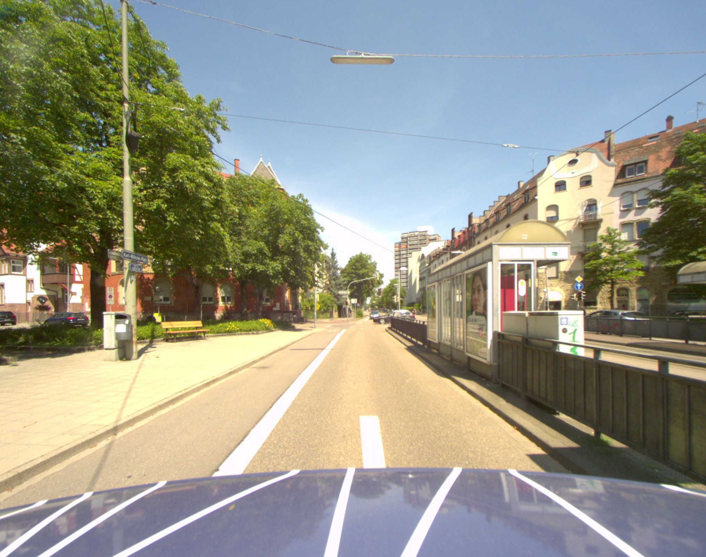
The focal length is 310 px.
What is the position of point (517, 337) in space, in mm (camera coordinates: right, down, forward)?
(2586, 937, 4867)

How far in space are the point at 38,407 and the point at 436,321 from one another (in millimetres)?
8911

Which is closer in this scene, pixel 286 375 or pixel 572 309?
pixel 286 375

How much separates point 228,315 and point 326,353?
27.7 metres

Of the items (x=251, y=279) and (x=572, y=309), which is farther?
(x=572, y=309)

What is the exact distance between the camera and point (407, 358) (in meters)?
10.3

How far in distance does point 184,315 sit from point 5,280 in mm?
29212

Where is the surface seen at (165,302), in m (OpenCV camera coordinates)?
(-19.13, 2.52, 32.05)

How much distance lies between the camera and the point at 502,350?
205 inches

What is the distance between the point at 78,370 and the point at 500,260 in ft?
32.7

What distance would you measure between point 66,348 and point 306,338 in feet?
34.2

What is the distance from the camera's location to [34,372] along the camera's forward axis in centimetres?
718

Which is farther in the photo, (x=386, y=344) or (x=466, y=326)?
(x=386, y=344)

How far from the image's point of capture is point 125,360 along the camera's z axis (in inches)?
328

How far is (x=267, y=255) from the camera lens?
24893 millimetres

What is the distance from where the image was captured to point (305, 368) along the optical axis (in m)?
8.63

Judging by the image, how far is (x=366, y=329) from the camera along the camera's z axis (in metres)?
25.2

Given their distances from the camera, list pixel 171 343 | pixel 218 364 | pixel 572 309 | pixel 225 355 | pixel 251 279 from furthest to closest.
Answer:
1. pixel 572 309
2. pixel 251 279
3. pixel 171 343
4. pixel 225 355
5. pixel 218 364

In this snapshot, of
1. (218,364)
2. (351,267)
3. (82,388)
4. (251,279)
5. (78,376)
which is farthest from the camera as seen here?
(351,267)

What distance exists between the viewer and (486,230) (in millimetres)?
55618

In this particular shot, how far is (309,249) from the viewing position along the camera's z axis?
22.1m

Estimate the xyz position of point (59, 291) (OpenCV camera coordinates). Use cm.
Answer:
(-3956, 192, 4234)

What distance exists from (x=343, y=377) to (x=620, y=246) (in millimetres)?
36515
